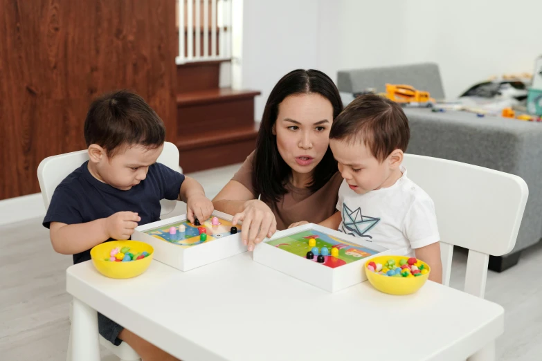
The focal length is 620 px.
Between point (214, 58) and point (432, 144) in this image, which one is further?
point (214, 58)

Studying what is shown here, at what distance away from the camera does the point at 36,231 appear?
3.01m

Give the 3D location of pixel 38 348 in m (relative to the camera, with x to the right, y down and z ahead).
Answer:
(-0.74, 0.53, 1.97)

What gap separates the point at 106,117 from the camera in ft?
4.50

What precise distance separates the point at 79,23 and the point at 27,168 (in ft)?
2.63

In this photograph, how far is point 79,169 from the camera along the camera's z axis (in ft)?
4.67

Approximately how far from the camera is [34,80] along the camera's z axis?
312cm

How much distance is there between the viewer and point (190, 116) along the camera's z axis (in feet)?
13.8

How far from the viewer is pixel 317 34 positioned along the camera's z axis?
5.29 metres

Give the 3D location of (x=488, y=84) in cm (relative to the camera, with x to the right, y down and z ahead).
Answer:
(141, -62, 403)

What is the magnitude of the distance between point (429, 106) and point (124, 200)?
1.95 metres

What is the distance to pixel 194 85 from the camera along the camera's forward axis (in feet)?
15.1

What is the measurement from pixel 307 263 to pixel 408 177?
0.46m

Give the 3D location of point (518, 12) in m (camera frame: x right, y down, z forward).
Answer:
(1.74, -1.18, 4.38)

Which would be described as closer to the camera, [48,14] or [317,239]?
[317,239]

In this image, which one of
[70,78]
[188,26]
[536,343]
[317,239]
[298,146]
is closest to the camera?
[317,239]

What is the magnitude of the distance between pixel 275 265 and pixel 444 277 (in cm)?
44

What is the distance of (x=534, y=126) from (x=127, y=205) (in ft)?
5.85

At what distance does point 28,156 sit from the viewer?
3.17m

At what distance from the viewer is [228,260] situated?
1.13m

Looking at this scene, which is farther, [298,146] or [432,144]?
[432,144]

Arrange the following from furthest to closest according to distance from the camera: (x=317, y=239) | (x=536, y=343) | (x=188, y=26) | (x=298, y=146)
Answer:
(x=188, y=26) > (x=536, y=343) > (x=298, y=146) > (x=317, y=239)

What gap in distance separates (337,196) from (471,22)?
11.7 ft
